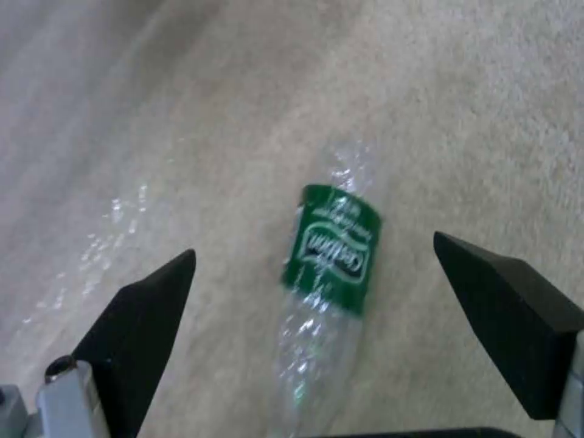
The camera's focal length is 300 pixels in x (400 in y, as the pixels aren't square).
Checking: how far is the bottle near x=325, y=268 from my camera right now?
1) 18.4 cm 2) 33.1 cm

1)

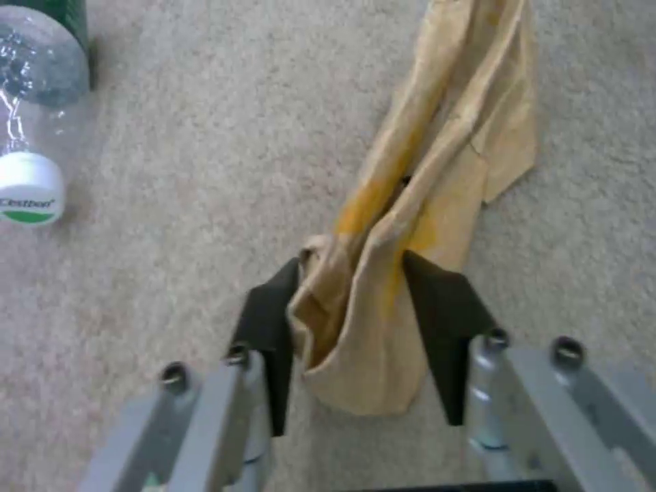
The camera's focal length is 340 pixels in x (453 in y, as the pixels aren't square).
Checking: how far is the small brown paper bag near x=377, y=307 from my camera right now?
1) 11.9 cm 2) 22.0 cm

1)

